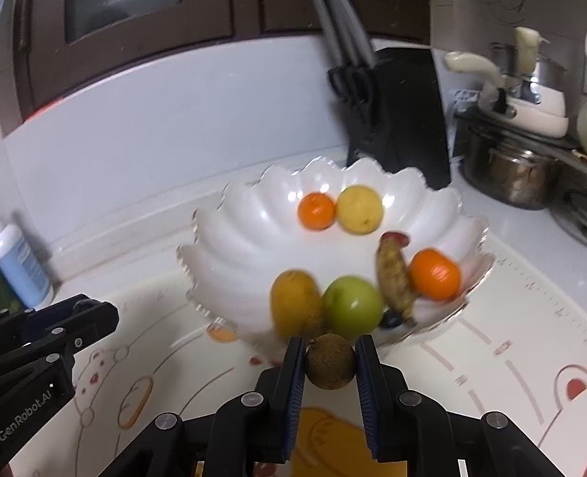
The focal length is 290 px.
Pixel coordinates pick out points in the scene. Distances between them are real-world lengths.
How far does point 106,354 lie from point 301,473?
22.7 cm

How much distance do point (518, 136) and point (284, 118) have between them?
36.2cm

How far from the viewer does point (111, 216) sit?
0.367m

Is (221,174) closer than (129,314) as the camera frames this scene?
No

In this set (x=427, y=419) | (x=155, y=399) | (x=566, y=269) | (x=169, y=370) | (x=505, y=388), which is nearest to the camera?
(x=427, y=419)

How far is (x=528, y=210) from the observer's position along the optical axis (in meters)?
0.375

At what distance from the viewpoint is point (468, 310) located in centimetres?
23.5

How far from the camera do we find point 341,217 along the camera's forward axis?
0.327m

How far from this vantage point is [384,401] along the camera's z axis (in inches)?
2.67

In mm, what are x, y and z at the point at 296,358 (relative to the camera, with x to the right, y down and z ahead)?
(0, 42, 97)

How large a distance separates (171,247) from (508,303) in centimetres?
42.2

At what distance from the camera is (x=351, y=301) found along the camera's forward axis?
20.0 cm

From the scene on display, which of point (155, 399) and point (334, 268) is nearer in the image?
point (155, 399)

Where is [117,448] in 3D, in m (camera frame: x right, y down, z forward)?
(-0.154, 0.163, 0.158)

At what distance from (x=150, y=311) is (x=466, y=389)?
31.6 cm

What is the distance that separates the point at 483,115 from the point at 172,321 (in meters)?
0.553

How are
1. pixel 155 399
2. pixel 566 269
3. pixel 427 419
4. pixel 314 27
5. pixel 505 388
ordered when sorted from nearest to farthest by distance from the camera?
pixel 427 419, pixel 505 388, pixel 155 399, pixel 566 269, pixel 314 27

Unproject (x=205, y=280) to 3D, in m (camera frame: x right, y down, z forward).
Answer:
(-0.076, 0.035, 0.239)

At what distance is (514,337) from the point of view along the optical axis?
19.8cm

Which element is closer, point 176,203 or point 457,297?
point 457,297

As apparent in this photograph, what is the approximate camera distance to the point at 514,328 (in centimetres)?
20.6

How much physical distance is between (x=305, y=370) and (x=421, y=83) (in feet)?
1.197

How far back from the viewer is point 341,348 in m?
0.107
